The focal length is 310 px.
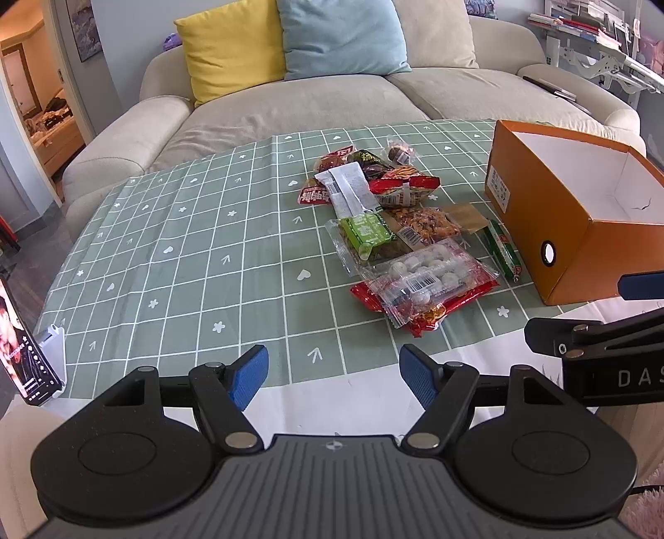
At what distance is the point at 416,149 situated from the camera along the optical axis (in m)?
0.51

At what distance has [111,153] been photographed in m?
0.64

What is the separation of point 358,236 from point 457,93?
0.73 metres

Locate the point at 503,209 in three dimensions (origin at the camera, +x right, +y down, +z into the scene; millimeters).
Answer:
(223, -88, 356)

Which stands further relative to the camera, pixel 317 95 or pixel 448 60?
pixel 448 60

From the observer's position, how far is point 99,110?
183.7cm

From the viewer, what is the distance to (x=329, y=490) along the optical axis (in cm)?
4.7

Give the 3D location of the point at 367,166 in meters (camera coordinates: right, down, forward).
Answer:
(0.050, -0.164, 0.436)

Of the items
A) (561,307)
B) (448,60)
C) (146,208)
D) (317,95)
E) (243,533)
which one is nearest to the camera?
(243,533)

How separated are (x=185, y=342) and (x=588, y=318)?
440 millimetres

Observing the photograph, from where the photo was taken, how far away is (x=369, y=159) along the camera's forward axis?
1.461 ft

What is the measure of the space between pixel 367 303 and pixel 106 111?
2920mm

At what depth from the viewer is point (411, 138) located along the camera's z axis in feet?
1.79

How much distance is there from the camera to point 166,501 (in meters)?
0.04

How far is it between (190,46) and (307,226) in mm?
1061

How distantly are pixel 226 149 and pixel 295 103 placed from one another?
241mm

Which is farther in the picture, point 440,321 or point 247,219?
point 247,219

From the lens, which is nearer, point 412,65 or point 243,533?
point 243,533

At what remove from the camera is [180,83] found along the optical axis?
984 millimetres

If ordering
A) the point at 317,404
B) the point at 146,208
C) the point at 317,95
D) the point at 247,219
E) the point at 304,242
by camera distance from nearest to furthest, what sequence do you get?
the point at 317,404, the point at 304,242, the point at 247,219, the point at 146,208, the point at 317,95

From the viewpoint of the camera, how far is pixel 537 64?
3.309 ft

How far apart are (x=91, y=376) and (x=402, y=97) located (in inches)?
36.33

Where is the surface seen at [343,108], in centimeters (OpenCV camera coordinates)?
(2.5, -41.6, 68.6)
